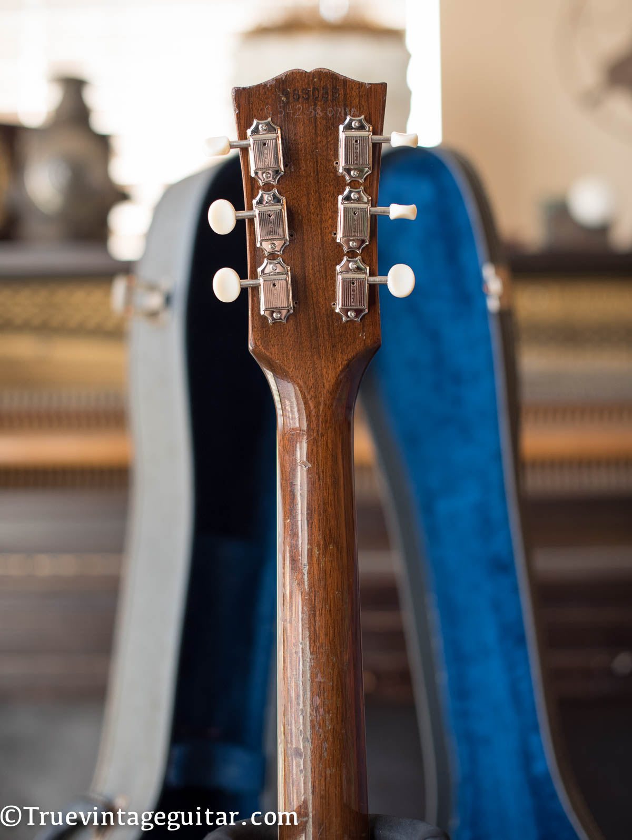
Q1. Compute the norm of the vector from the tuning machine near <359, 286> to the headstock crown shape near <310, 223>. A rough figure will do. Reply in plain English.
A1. Straight-line distance, the tuning machine near <359, 286> to the headstock crown shape near <310, 223>: 2 inches.

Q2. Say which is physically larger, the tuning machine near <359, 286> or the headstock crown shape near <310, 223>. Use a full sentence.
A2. Comparing the headstock crown shape near <310, 223> with the tuning machine near <359, 286> by longest dimension, the larger is the headstock crown shape.

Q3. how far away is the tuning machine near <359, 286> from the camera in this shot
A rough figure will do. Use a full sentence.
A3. The distance between the camera and the tuning machine near <359, 286> comes out to 25 inches.

